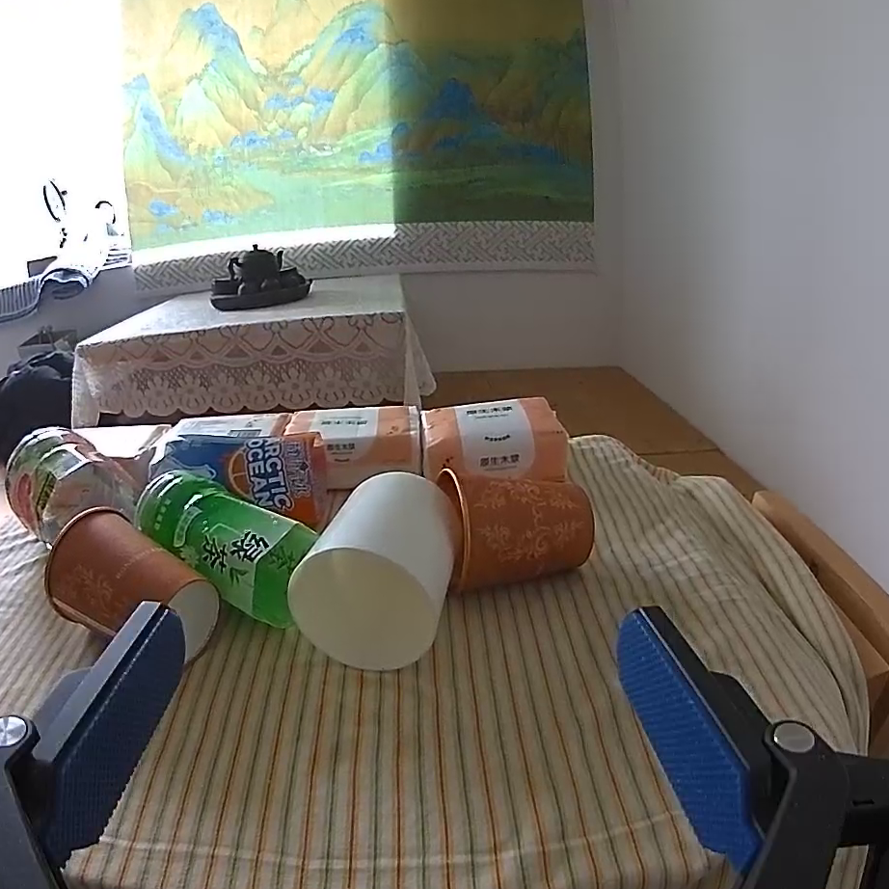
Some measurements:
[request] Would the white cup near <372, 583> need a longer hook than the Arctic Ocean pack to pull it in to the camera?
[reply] No.
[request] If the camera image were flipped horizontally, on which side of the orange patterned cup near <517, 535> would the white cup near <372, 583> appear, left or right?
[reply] Right.
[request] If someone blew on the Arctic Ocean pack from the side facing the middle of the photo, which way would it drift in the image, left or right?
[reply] Left.
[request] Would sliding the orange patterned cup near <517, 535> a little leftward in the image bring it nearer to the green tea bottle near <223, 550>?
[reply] Yes.
